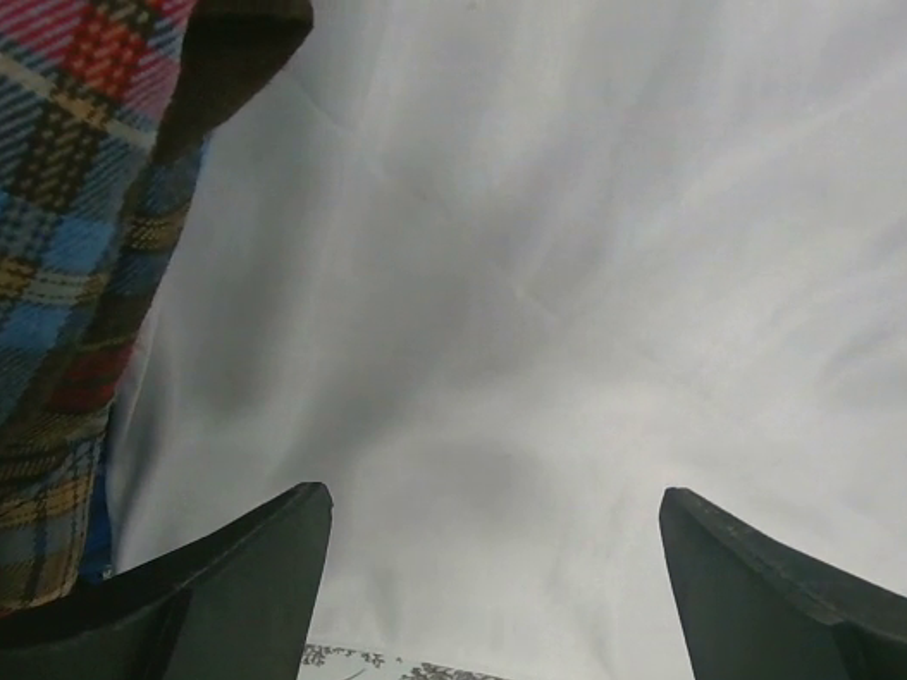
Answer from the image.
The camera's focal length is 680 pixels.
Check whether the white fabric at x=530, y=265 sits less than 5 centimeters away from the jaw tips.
No
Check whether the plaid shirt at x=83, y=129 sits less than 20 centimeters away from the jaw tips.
Yes
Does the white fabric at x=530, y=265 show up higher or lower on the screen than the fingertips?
Higher
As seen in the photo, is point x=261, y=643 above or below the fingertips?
Below
